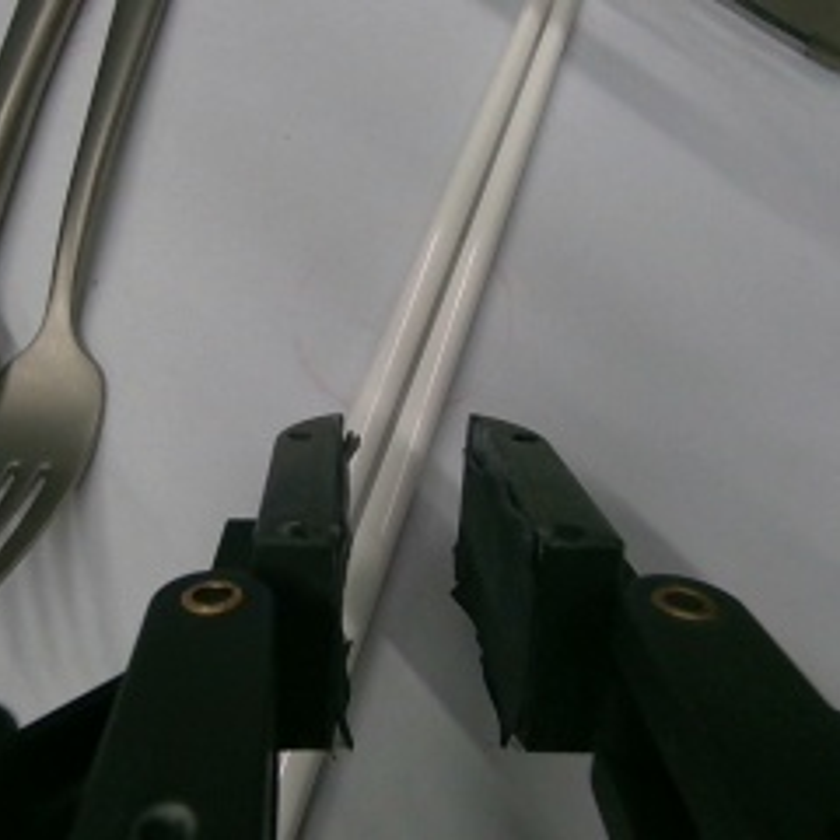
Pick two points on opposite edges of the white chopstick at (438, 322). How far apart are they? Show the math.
True span ≈ 1.3 cm
Edges: (398, 309), (468, 333)
Apparent span = √((468 - 398)² + (333 - 309)²) = 74 px
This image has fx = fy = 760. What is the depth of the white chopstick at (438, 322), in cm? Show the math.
Depth = focal length × true span / apparent span = 760 × 1.3 / 74 = 13.4 cm
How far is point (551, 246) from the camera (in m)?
0.133
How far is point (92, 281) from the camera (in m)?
0.145
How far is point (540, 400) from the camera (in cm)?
12.4
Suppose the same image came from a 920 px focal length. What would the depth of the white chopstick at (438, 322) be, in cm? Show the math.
Depth = focal length × true span / apparent span = 920 × 1.3 / 74 = 16.2 cm
